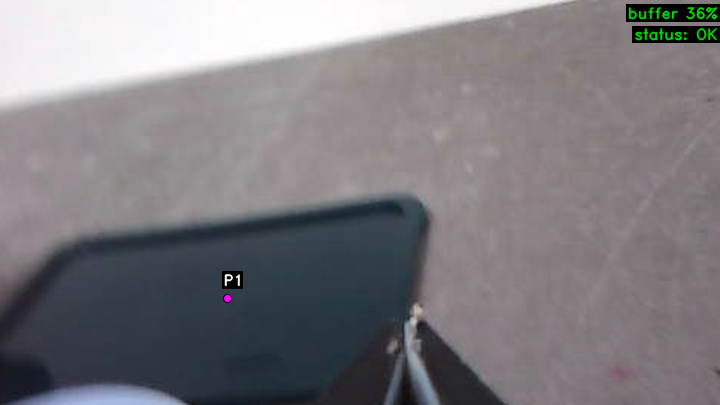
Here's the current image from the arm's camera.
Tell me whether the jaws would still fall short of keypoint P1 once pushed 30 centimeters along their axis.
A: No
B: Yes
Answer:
A
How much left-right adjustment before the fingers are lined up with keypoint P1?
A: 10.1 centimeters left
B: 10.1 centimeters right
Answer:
A
